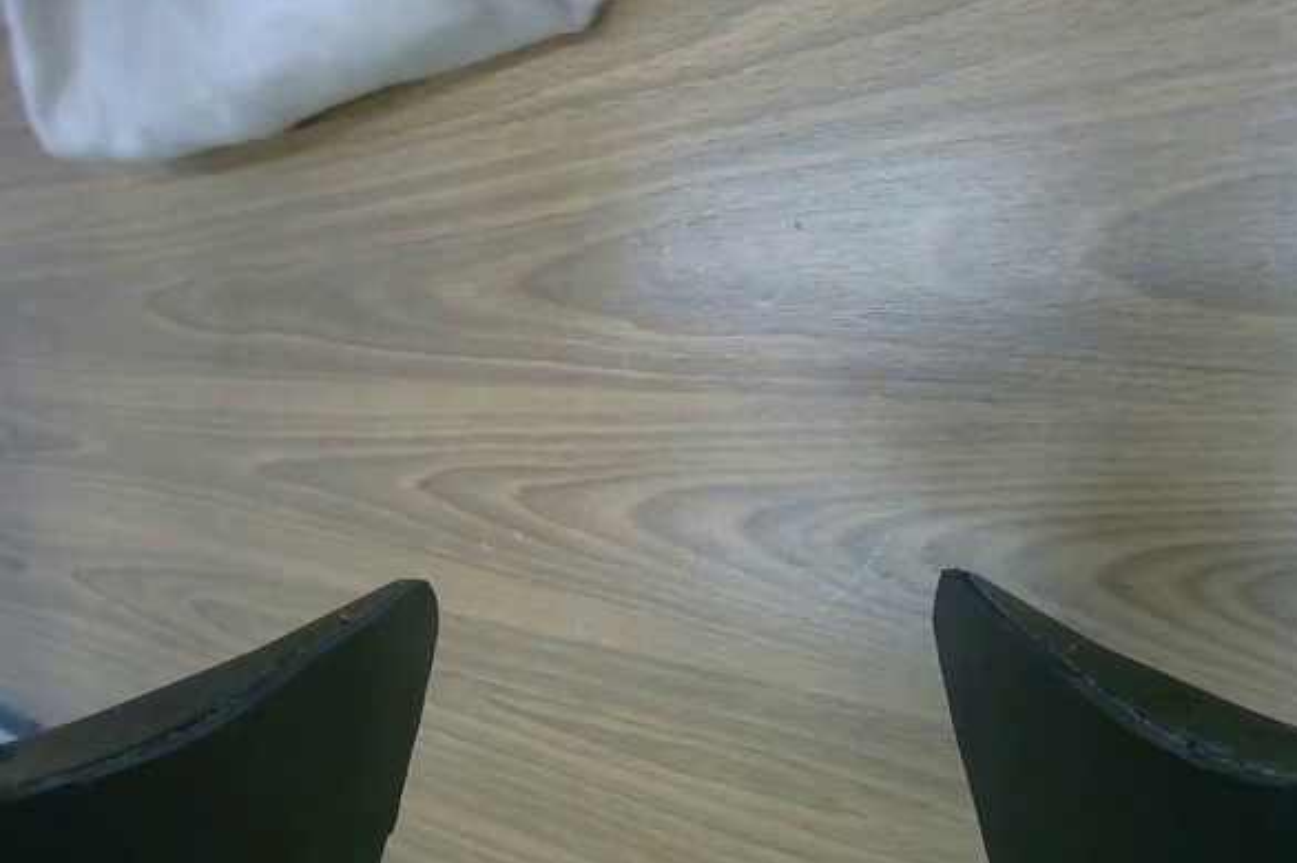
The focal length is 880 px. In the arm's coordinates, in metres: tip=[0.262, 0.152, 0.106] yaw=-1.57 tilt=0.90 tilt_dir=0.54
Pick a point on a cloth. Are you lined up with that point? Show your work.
Cloth: at (156, 49)
Spot straight below the gripper: (866, 522)
Error right in the picture ≈ -0.235 m
Error up in the picture ≈ 0.145 m
Picture right, in the arm's axes = (cos(yaw), sin(yaw)) = (cos(-1.57), sin(-1.57)) = (0.001, -1.000)
Picture up, in the arm's axes = (-sin(yaw), cos(yaw)) = (1.000, 0.001)
Move = error right * picture right + error up * picture up = -0.235 * (0.001, -1.000) + 0.145 * (1.000, 0.001) = (0.145, 0.235) m
Target = tip + move = (0.262, 0.152) + (0.145, 0.235) = (0.407, 0.387) m
Distance to move = sqrt(0.145^2 + 0.235^2) = 0.276 m
Lined up (within 0.02 m)? 0.276 >= 0.02, so no
